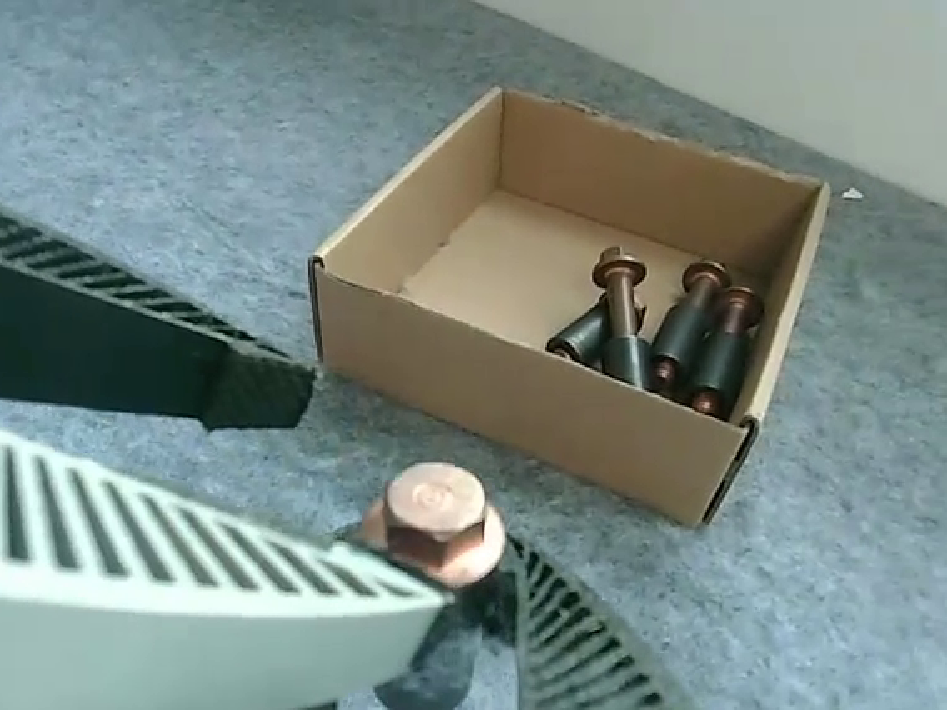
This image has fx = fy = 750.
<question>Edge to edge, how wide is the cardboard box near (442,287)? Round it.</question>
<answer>15 cm</answer>
